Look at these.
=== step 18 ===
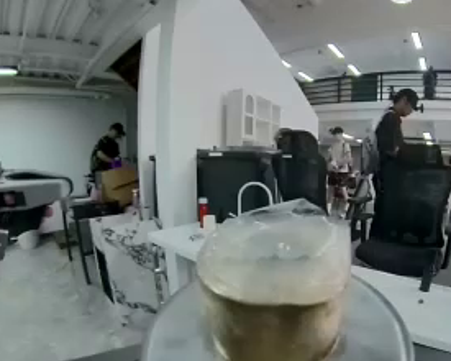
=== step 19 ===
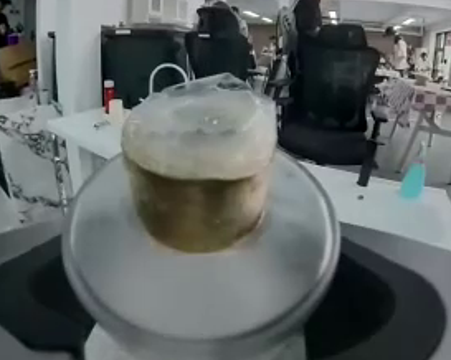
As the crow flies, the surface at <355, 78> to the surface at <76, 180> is 7.1 ft.
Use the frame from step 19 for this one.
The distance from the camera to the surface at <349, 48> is 4.6 ft.
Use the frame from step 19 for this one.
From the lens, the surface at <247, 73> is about 4.3 ft away.
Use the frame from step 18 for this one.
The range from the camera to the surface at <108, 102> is 16.6 ft.
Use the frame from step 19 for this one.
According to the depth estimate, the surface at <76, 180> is 5.9 ft from the camera.
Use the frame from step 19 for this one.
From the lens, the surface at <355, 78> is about 4.8 ft away.
